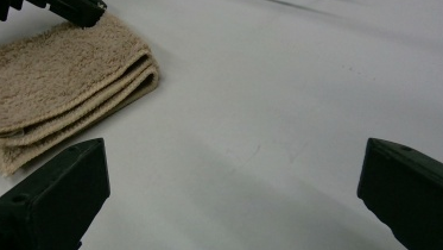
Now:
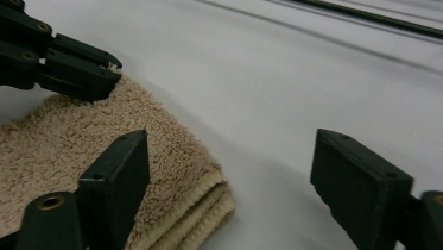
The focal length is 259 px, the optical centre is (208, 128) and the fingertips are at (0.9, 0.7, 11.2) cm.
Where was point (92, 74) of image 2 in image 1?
[83, 5]
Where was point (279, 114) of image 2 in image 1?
[204, 35]
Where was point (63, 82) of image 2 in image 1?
[64, 4]
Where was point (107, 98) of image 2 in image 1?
[94, 25]
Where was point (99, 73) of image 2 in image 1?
[88, 3]
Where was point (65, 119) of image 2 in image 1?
[64, 36]
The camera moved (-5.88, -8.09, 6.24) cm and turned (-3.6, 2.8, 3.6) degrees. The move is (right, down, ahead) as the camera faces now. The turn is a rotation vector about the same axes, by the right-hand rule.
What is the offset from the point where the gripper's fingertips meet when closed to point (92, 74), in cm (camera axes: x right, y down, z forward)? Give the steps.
Match in image 1: (83, 5)
Lens distortion: small
Without the rotation = (83, 5) rotated by (3.6, -2.8, -3.6) degrees = (54, -10)
Disparity in y = -10 - 74 = -84 px
Pixels from centre = -10 - 128 = -138 px
Depth = (focal length × move down - pixels from centre × move ahead) / disparity = (259 × (-8.09) - (-138) × 6.24) / (-84) = (-2095.31 - (-861.12)) / (-84) = -1234.19 / (-84) = 14.7 cm
Right of the camera = (x - centre x) × depth / focal length = (92 - 208) × 14.7 / 259 = -6.6 cm
Down from the camera = (y - centre y) × depth / focal length = (74 - 128) × 14.7 / 259 = -3.1 cm
From the fingertips = (right, down, depth) - fingertips = (-6.6, -3.1, 14.7) - (0.9, 0.7, 11.2) = (-7.5, -3.8, 3.5) cm
Between the fingers? no
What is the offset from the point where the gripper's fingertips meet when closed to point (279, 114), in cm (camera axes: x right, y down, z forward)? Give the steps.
Match in image 1: (204, 35)
Lens distortion: small
Without the rotation = (204, 35) rotated by (3.6, -2.8, -3.6) degrees = (185, 17)
Disparity in y = 17 - 114 = -97 px
Pixels from centre = 17 - 128 = -111 px
Depth = (focal length × move down - pixels from centre × move ahead) / disparity = (259 × (-8.09) - (-111) × 6.24) / (-97) = (-2095.31 - (-692.64)) / (-97) = -1402.67 / (-97) = 14.5 cm
Right of the camera = (x - centre x) × depth / focal length = (279 - 208) × 14.5 / 259 = 4.0 cm
Down from the camera = (y - centre y) × depth / focal length = (114 - 128) × 14.5 / 259 = -0.8 cm
From the fingertips = (right, down, depth) - fingertips = (4.0, -0.8, 14.5) - (0.9, 0.7, 11.2) = (3.1, -1.5, 3.3) cm
Between the fingers? no
